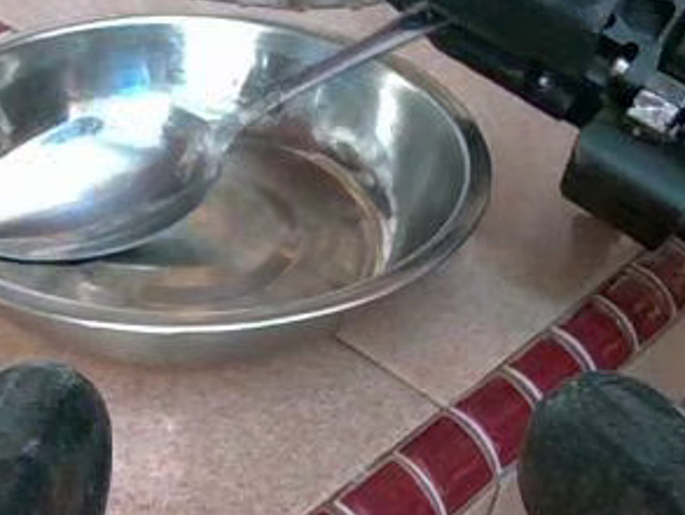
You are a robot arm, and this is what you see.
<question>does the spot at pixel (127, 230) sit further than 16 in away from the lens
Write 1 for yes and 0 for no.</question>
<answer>0</answer>
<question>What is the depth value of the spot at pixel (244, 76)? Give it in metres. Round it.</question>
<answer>Around 0.28 m.</answer>
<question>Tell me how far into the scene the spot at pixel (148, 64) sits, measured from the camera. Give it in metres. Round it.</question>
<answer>0.28 m or so.</answer>
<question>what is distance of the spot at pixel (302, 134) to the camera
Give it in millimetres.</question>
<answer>Around 283 mm.</answer>
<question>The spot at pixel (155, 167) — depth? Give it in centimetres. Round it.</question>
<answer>The depth is 26 cm.</answer>
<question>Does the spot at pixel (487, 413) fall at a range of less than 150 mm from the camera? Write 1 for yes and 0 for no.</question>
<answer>0</answer>
